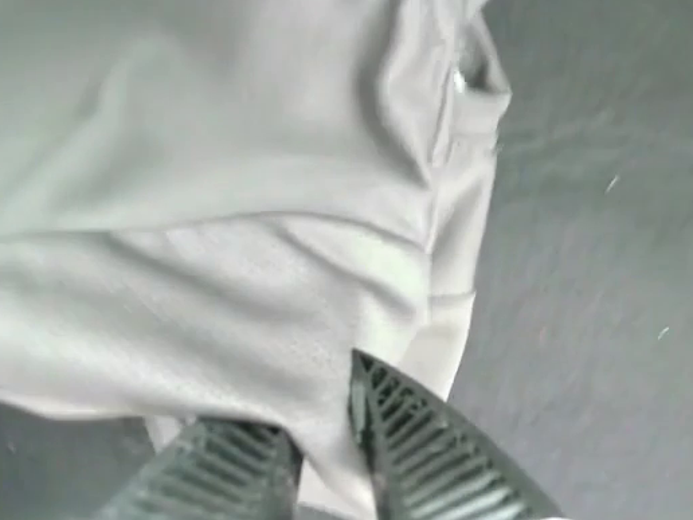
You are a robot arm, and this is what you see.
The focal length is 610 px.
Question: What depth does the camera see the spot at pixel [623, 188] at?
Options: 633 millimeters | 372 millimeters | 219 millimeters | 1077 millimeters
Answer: 219 millimeters

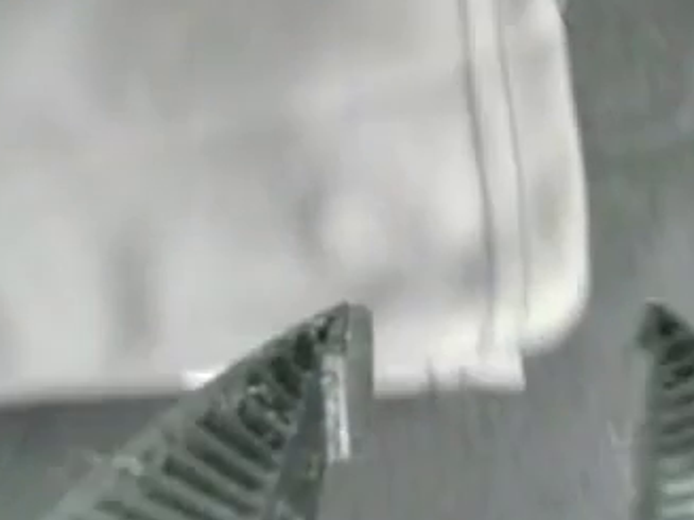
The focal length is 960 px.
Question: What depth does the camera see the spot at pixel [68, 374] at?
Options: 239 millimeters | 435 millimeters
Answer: 239 millimeters

